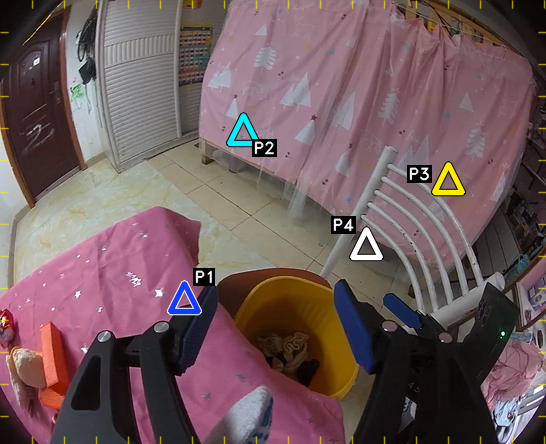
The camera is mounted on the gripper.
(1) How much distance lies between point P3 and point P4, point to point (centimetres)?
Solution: around 67.2 cm
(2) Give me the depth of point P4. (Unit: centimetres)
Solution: around 126.2 cm
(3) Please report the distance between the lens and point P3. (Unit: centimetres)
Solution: around 74.9 cm
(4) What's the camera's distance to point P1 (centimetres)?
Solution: around 20.7 cm
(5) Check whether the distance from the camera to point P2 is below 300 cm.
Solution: yes
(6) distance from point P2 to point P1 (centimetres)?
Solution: around 129.1 cm
